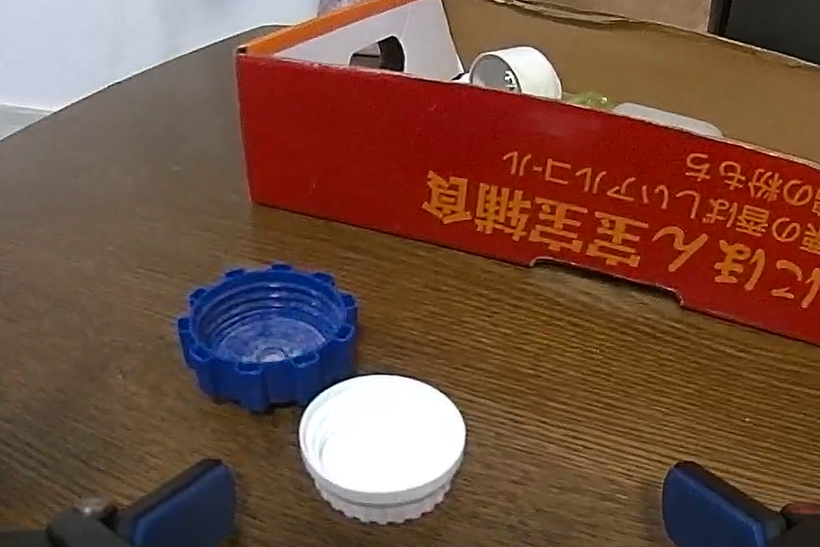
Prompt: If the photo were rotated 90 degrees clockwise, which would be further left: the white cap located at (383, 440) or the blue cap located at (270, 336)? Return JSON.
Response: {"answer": "the white cap"}

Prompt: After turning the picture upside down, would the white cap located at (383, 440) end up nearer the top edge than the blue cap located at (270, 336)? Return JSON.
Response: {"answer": "yes"}

